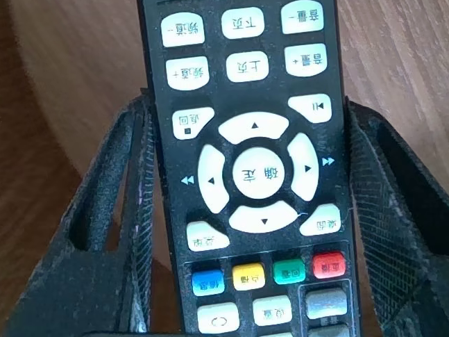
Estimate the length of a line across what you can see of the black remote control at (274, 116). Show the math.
Actual size: about 4.5 cm
Edges: (158, 127), (343, 111)
Size in pixels = sqrt((343 - 158)^2 + (127 - 111)^2) = 186 px
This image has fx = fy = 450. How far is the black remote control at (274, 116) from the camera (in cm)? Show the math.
Distance from the camera = focal length * actual size / size in pixels = 450 * 4.5 / 186 = 10.9 cm
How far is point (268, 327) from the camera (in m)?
0.115
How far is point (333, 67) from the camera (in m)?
0.108
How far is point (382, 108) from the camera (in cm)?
18.7
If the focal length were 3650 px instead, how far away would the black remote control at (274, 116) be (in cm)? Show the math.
Distance from the camera = focal length * actual size / size in pixels = 3650 * 4.5 / 186 = 88.3 cm
